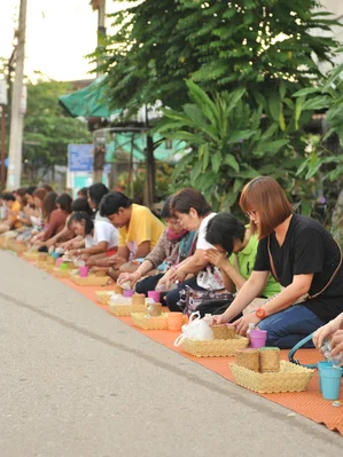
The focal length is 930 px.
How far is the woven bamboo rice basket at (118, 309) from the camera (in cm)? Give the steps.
Endpoints: (108, 308), (131, 309)
Physical span ≈ 22.7 cm
Span in the image = sqrt((131 - 108)^2 + (309 - 308)^2) = 23 px
Distance from the camera = focal length * physical span / span in the image = 930 * 22.7 / 23 = 917.9 cm
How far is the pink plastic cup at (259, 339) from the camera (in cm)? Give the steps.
Endpoints: (257, 328), (257, 348)
Physical span ≈ 14.5 cm
Span in the image = 348 - 328 = 20 px
Distance from the camera = focal length * physical span / span in the image = 930 * 14.5 / 20 = 674.2 cm
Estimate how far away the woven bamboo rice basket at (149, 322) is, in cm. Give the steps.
Endpoints: (131, 320), (167, 320)
Physical span ≈ 31.5 cm
Span in the image = 167 - 131 = 36 px
Distance from the camera = focal length * physical span / span in the image = 930 * 31.5 / 36 = 813.8 cm
